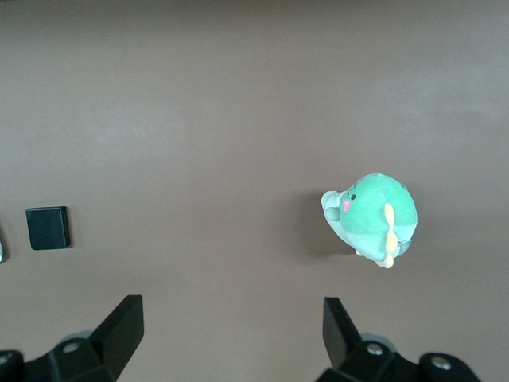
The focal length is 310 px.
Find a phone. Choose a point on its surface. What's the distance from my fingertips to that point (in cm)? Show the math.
Where the fingertips would meet: at (236, 304), depth ≈ 16.4 cm
Phone: at (48, 227), depth ≈ 60.3 cm
Forward = object depth − fingertip depth = 60.3 − 16.4 = 43.9 cm
Right of the fingertips ≈ -40.0 cm
Down from the fingertips ≈ 0.9 cm
Total distance = √(forward² + right² + down²) = √(43.9² + (-40.0)² + 0.9²) = 59.4 cm
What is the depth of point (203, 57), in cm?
56.9
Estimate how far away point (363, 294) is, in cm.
60.6
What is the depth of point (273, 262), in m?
0.607
